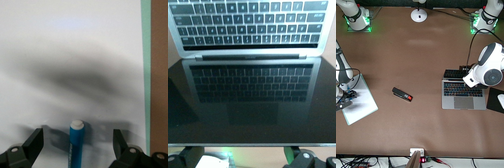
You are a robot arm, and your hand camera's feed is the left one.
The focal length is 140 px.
the blue marker at [76, 143] relative to gripper - Left by 0.2 centimetres, down by 0.5 centimetres, back by 1.3 centimetres.
